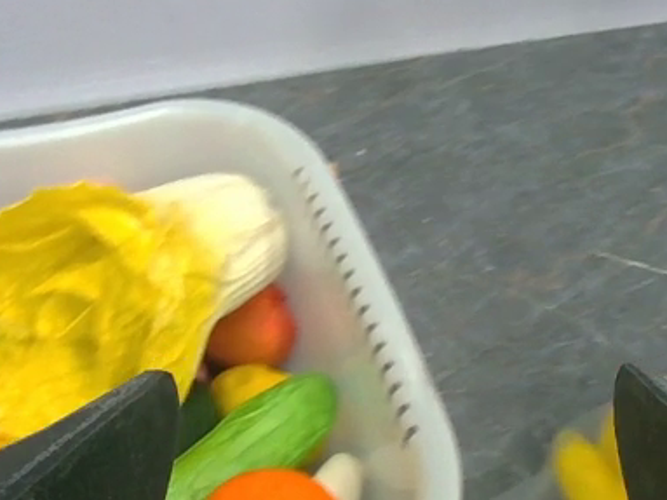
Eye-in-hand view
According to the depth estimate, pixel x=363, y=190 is 639 mm from the camera.
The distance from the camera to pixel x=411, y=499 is 323 mm.
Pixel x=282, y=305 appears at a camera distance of 482 mm.
